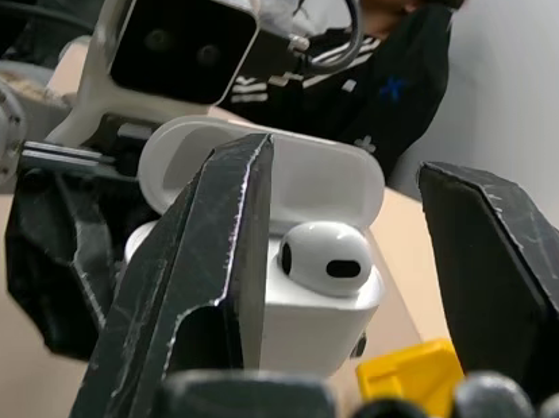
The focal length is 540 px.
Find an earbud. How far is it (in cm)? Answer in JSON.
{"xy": [324, 256], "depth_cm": 10.7}
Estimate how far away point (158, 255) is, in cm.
6.5
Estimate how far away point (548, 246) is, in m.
0.068
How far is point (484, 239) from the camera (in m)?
0.075
